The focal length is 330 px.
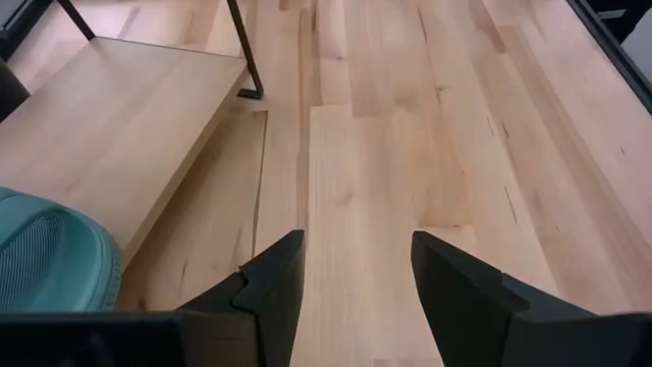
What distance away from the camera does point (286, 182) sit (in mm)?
297

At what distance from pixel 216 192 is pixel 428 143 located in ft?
0.654

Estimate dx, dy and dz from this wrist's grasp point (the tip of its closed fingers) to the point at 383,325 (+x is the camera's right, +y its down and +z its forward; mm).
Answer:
(28, 78, 119)

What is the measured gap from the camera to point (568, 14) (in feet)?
1.283

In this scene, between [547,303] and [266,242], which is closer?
[547,303]

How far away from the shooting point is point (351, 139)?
31.7 cm

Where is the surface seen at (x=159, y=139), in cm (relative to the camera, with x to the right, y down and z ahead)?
(-14.2, -4.0, 27.4)

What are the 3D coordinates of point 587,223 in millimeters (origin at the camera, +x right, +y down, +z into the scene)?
(202, 29, 256)

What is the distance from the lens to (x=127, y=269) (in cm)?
26.4

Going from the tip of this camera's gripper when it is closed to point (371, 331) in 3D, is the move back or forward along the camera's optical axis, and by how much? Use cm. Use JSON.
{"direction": "forward", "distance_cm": 11.8}

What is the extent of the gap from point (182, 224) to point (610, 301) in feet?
1.077

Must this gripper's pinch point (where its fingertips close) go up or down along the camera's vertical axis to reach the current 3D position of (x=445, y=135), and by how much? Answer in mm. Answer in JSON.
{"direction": "up", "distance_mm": 68}

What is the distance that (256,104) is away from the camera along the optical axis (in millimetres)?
351

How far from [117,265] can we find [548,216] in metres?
0.312

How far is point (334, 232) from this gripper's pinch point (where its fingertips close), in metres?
0.160

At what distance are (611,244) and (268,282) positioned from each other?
288 millimetres

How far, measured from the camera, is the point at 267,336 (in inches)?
2.50

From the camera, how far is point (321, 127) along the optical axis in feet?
1.074

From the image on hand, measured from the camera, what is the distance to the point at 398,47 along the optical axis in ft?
1.253

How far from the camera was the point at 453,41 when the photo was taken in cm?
38.1

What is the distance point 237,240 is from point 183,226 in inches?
2.02

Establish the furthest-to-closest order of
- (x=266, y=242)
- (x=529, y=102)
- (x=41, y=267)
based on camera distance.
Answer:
(x=529, y=102)
(x=266, y=242)
(x=41, y=267)

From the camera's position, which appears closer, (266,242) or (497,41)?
(266,242)

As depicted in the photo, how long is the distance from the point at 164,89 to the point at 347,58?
19.8cm

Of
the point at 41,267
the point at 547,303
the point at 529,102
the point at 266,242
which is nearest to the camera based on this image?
the point at 547,303

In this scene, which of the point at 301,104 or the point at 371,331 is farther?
the point at 301,104

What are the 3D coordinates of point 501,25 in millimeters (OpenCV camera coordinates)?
(206, -191, 389)
